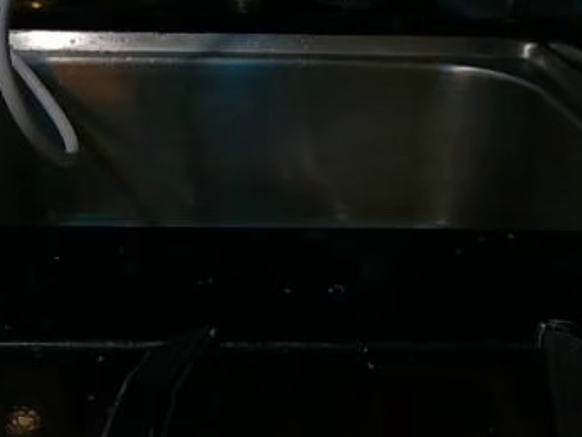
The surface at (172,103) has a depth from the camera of 0.647 m.
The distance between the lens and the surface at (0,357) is 0.211 m.
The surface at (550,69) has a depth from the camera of 0.574 m.
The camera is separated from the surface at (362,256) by 0.248 m.
